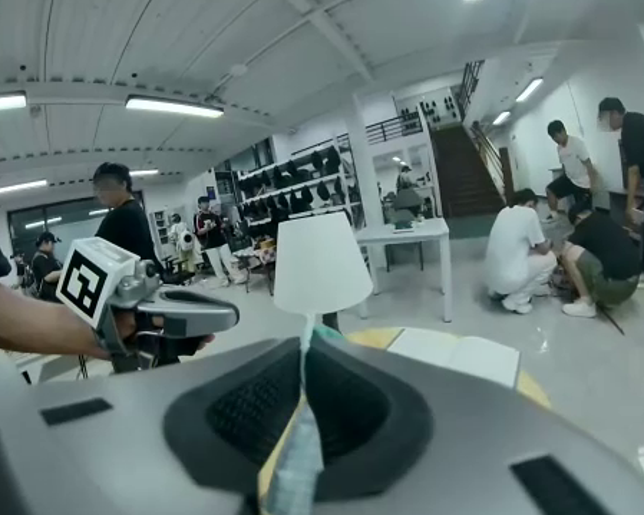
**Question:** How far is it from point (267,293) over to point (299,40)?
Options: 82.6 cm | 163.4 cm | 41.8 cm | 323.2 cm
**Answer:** 323.2 cm

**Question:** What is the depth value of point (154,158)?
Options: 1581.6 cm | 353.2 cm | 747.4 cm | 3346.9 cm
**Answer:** 353.2 cm

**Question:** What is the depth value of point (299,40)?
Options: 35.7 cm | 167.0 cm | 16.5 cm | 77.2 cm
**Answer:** 167.0 cm

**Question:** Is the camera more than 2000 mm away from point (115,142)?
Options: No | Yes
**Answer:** Yes

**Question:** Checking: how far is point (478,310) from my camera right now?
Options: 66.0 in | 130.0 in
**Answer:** 66.0 in

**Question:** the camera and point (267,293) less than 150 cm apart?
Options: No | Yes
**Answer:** No

